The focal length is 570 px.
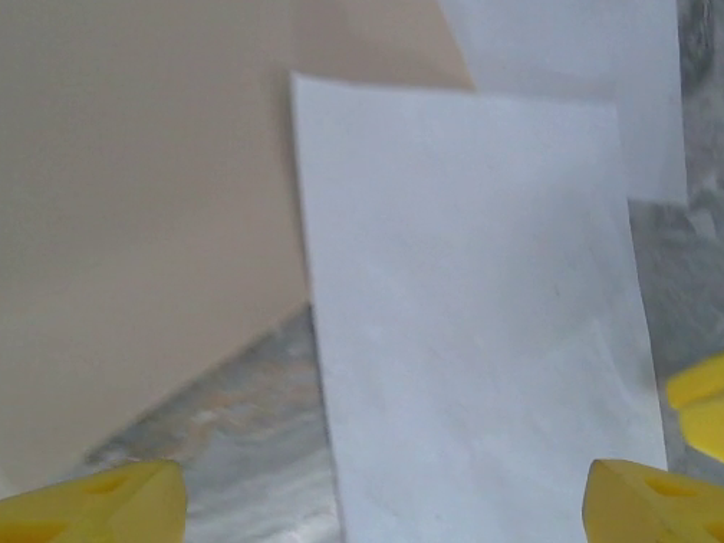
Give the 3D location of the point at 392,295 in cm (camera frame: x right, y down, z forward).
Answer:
(1.3, 1.0, 23.5)

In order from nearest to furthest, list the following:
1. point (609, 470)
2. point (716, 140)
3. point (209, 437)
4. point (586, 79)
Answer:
point (609, 470) < point (209, 437) < point (586, 79) < point (716, 140)

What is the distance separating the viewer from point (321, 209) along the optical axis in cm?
22.1

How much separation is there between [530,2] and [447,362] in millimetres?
196

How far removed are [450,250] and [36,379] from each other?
166 mm

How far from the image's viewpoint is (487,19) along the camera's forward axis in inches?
10.93

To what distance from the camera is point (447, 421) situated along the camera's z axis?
0.805ft

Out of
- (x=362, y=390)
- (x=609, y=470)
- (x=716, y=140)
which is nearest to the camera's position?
(x=609, y=470)

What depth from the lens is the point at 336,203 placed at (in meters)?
0.224

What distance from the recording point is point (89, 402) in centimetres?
17.4

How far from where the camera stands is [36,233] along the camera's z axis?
17.0 centimetres

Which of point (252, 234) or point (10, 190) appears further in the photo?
point (252, 234)

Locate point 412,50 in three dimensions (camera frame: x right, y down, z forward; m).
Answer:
(0.023, -0.098, 0.251)

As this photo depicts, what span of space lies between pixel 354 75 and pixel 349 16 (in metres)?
0.025

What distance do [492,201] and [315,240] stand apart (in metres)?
0.097

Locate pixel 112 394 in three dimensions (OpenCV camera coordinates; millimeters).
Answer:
(-78, 38, 177)

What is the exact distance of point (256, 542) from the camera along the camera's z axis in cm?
19.8

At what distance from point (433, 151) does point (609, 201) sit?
0.128m

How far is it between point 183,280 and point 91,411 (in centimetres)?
4.9

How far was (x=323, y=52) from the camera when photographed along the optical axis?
0.744ft

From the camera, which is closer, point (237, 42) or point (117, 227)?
point (117, 227)

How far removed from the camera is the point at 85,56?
7.14 inches

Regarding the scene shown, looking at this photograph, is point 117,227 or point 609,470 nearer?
point 609,470
